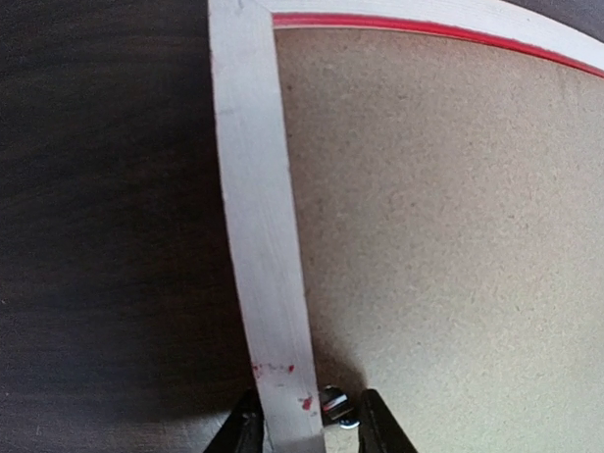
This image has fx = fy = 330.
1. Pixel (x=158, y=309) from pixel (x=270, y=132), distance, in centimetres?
approx 6 centimetres
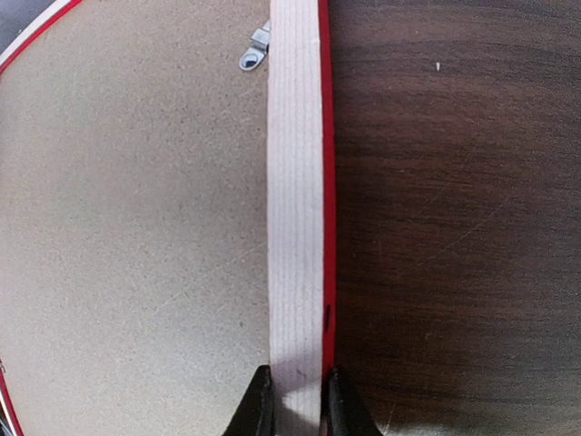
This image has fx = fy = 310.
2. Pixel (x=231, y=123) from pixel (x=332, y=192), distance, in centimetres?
approx 5 centimetres
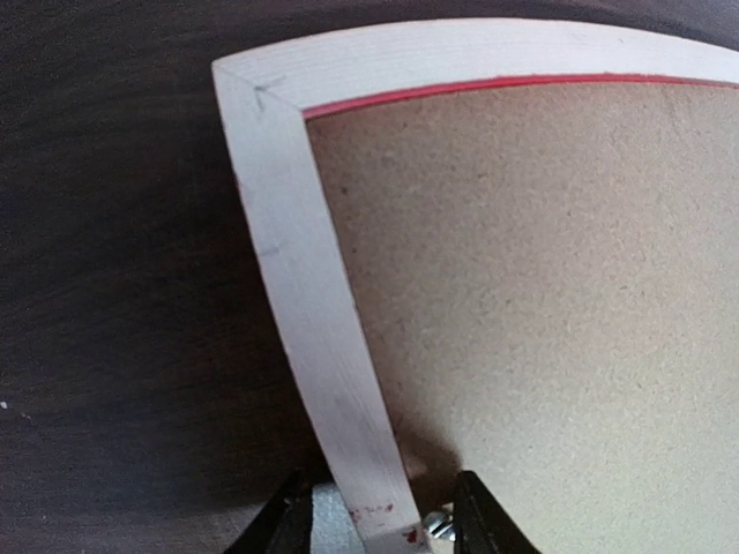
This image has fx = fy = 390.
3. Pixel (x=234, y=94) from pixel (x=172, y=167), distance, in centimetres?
approx 3 centimetres
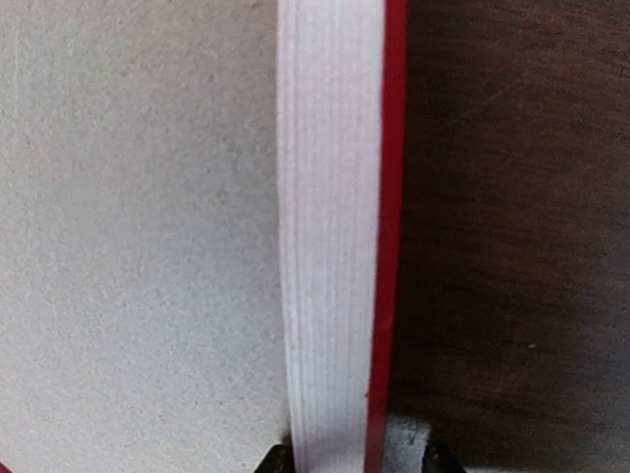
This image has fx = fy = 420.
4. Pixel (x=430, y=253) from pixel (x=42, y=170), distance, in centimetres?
approx 11 centimetres
